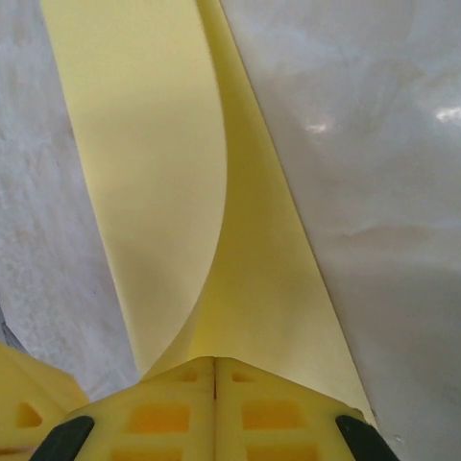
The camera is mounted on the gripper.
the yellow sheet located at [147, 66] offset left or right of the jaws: left by 2.1 cm
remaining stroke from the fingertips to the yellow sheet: 5.9 cm
